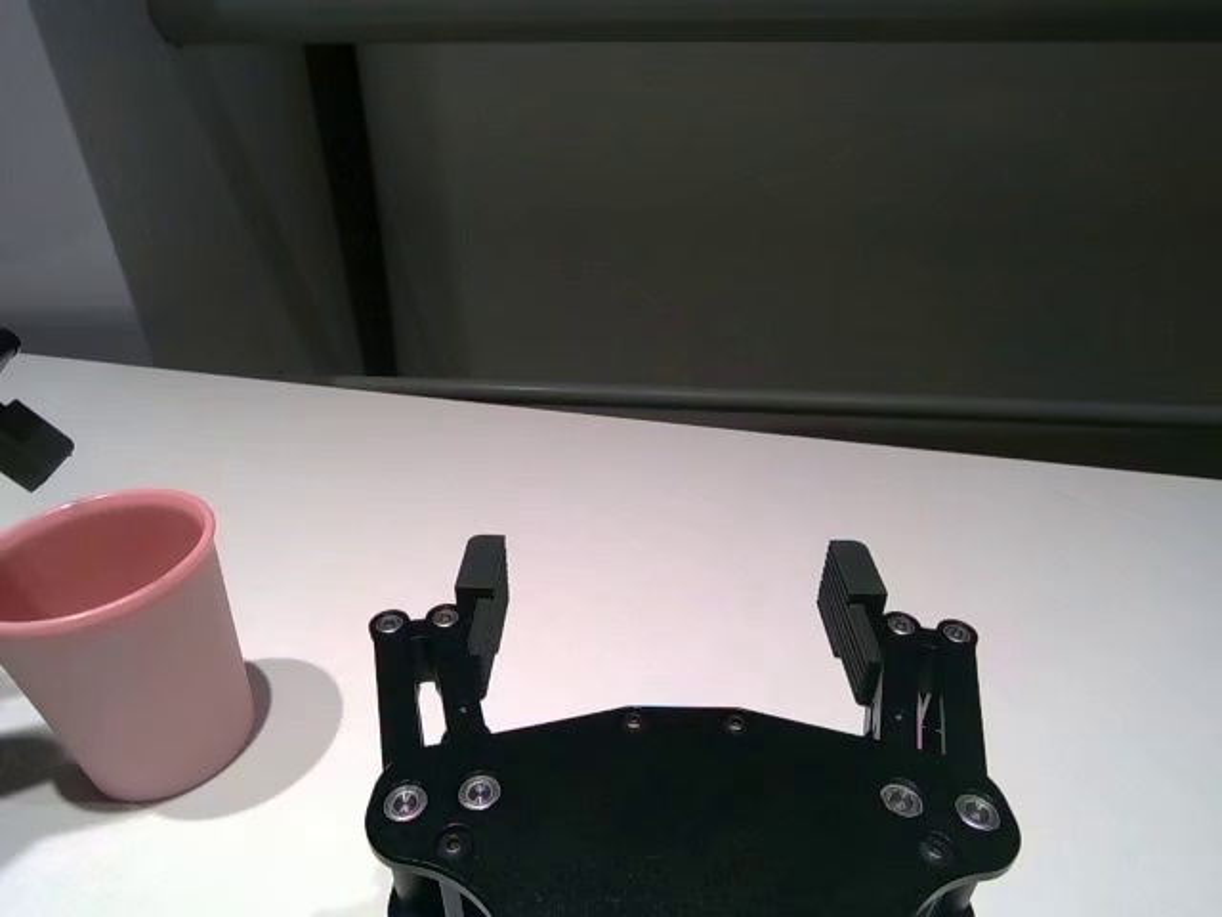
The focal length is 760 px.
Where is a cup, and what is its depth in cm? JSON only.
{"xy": [121, 640], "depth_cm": 20.9}
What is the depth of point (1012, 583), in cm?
33.4
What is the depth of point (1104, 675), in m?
0.29
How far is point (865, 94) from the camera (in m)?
0.78
